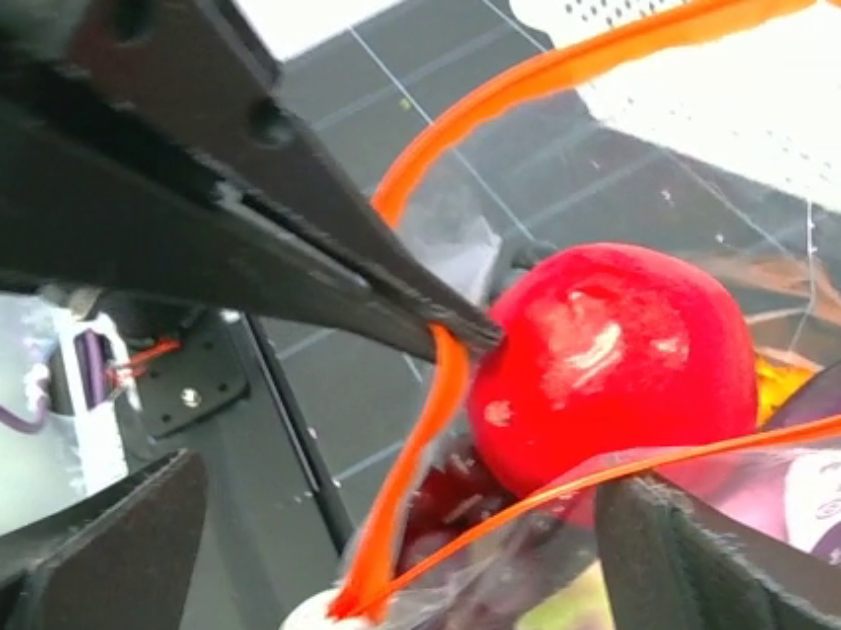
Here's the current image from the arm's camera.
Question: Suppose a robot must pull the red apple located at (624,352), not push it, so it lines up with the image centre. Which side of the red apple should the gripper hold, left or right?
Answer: Left.

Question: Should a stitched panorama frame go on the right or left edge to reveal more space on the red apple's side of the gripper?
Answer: Right.

